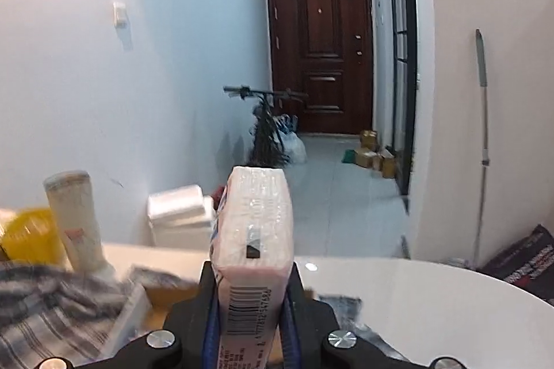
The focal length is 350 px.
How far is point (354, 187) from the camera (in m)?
2.714
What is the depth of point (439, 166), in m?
1.359
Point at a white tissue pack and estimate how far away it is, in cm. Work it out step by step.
Position in the image: (253, 229)
Opposite edges: (214, 272), (290, 272)
Size in pixels = 290 - 214 = 76 px
Actual size: about 2.0 cm
Distance from the camera = focal length * actual size / size in pixels = 350 * 2.0 / 76 = 9.2 cm
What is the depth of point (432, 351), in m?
0.359
